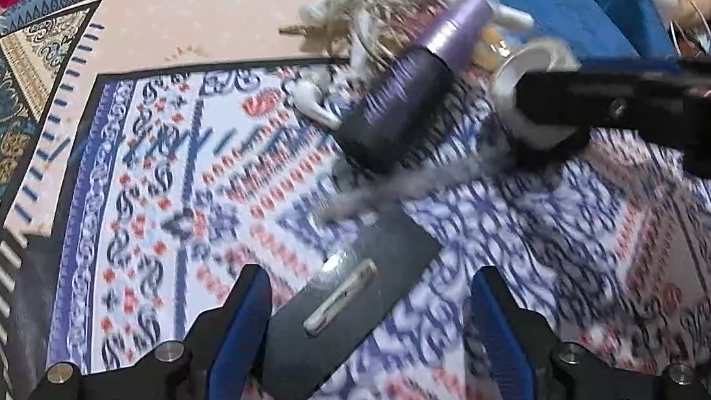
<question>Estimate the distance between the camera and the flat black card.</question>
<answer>0.119 m</answer>
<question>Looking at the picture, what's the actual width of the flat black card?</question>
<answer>0.025 m</answer>
